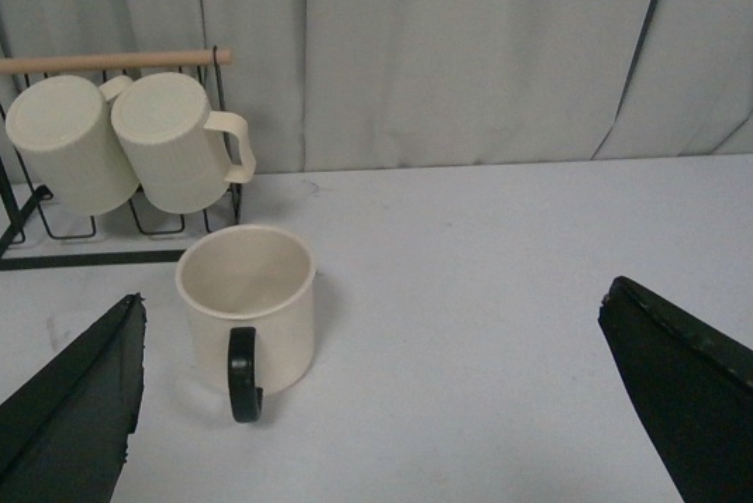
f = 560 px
How much length does the cup at <244, 281> have? Reply in plain English.
Answer: 4.7 inches.
Quick check: width of the cup at <244, 281>? Reply in plain English.
Answer: Just about 3.2 inches.
